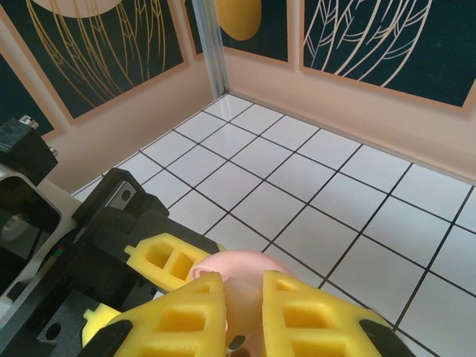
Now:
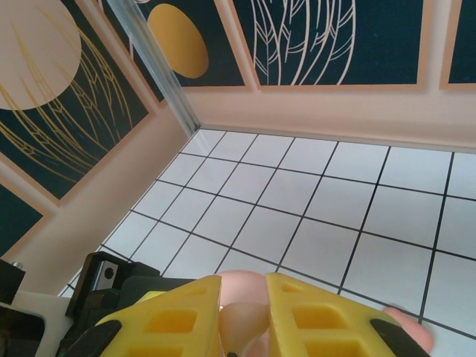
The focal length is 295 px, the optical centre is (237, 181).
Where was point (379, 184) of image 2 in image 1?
[391, 195]
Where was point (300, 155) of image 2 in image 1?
[320, 146]
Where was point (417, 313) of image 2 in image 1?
[393, 322]
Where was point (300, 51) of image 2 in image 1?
[356, 41]
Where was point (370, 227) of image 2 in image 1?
[370, 232]
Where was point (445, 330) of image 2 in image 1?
[413, 343]
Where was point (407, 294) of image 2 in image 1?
[387, 302]
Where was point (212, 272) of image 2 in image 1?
[205, 230]
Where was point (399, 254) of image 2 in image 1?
[392, 265]
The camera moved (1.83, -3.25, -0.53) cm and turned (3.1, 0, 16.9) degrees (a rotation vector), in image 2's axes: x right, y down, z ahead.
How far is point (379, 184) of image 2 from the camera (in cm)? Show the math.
Match in image 1: (391, 195)
Lens distortion: small
With the camera's turn undone = (391, 195) rotated by (-3.1, 0, -16.9) degrees = (391, 165)
Shift in y = 165 - 184 = -19 px
Pixels from centre = 165 - 181 = -16 px
Depth = (focal length × move down - pixels from centre × move ahead) / shift = (295 × (-3.25) - (-16) × (-0.53)) / (-19) = (-958.75 - 8.48) / (-19) = -967.23 / (-19) = 50.9 cm
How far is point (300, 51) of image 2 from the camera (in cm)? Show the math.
Match in image 1: (356, 41)
Lens distortion: small
With the camera's turn undone = (356, 41) rotated by (-3.1, 0, -16.9) degrees = (311, 32)
Shift in y = 32 - 51 = -19 px
Pixels from centre = 32 - 181 = -149 px
Depth = (focal length × move down - pixels from centre × move ahead) / shift = (295 × (-3.25) - (-149) × (-0.53)) / (-19) = (-958.75 - 78.97) / (-19) = -1037.72 / (-19) = 54.6 cm
